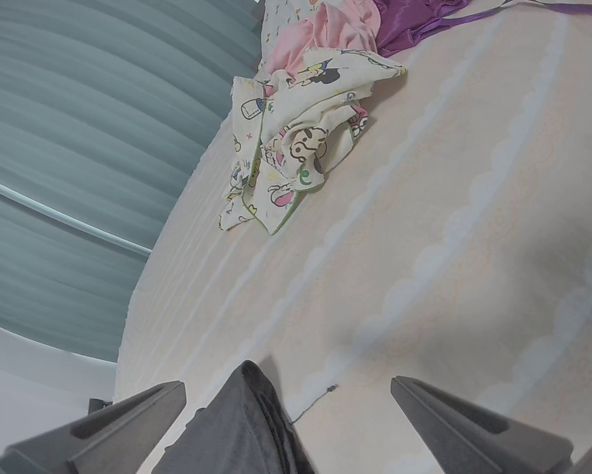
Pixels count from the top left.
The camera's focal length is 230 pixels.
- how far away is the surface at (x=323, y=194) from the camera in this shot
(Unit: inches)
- 8.9 in
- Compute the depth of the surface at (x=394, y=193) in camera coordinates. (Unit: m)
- 0.165 m
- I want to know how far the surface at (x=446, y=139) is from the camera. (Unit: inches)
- 5.9 in
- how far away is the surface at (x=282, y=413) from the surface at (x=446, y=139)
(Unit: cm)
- 24.1 cm
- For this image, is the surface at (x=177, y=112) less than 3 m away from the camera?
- yes
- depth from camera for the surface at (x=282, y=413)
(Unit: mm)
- 142 mm
